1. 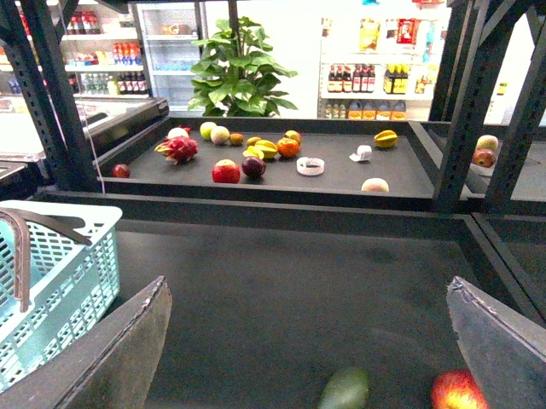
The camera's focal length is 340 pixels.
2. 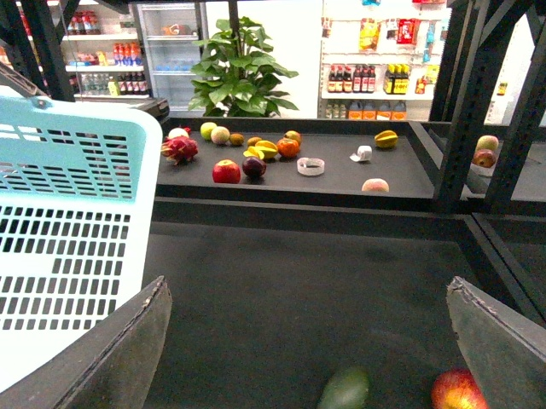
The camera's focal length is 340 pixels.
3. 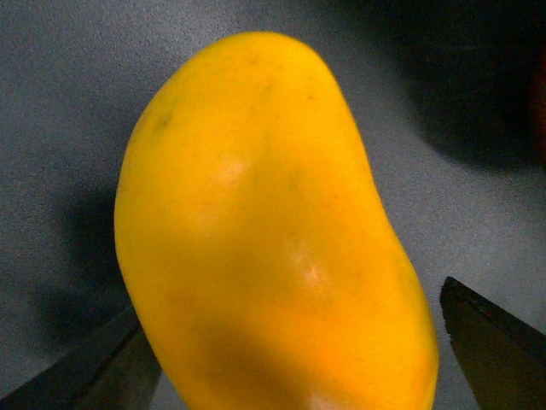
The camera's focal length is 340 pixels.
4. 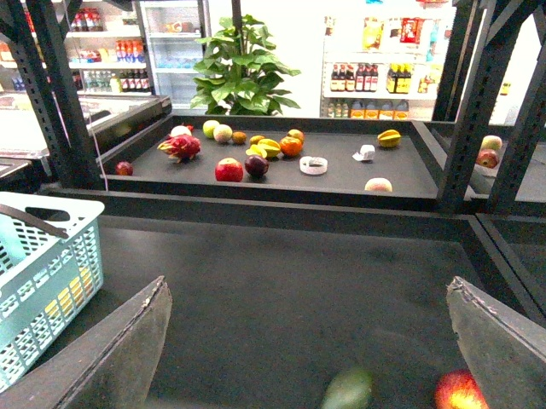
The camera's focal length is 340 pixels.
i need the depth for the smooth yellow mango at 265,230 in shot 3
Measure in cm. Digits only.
6.0
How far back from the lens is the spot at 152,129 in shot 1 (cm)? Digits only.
146.1
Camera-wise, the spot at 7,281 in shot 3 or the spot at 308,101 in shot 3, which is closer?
spot at 308,101 in shot 3
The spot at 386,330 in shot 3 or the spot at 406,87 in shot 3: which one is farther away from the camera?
spot at 406,87 in shot 3
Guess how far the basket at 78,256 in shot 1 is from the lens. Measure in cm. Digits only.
52.4
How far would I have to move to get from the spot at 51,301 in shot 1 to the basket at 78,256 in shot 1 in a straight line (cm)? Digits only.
7.3
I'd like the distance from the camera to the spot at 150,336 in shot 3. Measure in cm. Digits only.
6.8
